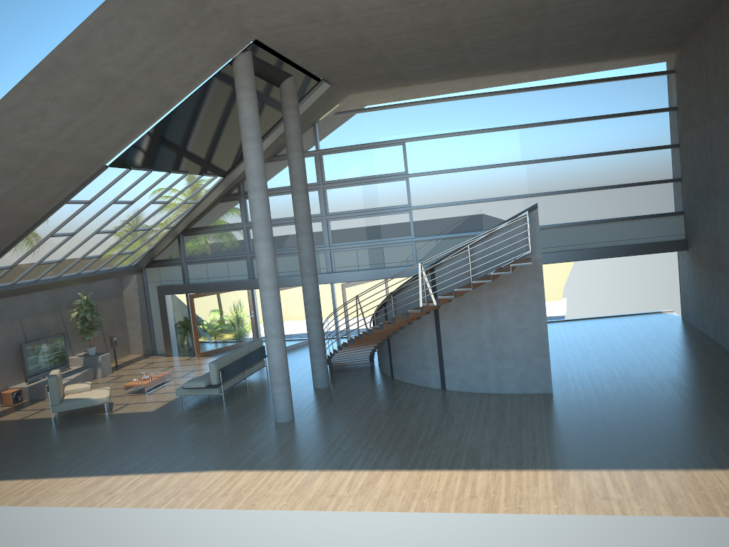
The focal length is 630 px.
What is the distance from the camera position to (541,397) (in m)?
11.9

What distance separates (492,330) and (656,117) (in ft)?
28.4

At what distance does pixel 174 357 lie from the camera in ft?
65.1

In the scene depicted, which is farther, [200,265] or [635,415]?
[200,265]

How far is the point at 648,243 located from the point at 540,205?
2.95m

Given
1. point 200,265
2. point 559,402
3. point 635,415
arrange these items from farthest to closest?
point 200,265, point 559,402, point 635,415

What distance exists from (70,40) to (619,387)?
428 inches

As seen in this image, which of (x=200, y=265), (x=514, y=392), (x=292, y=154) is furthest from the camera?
(x=200, y=265)

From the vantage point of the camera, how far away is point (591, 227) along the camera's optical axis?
17.1m

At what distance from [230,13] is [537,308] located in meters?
7.48

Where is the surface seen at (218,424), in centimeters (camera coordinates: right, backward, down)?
(-287, -1237, 295)

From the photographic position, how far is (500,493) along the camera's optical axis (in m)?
8.09

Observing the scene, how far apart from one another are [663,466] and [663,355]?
245 inches

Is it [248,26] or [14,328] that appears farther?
[14,328]

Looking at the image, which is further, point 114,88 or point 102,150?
point 102,150

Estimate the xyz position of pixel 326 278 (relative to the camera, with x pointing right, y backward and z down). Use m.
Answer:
(-1.08, -17.90, 0.15)

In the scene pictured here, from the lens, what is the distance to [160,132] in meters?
12.4

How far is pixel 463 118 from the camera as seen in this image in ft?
56.2

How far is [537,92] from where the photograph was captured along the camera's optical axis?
55.5ft

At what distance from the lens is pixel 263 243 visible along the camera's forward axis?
38.6 feet

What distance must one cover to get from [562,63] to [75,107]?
11.8m

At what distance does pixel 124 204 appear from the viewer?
48.2ft

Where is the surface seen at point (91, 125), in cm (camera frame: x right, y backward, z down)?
(-463, -1071, -251)
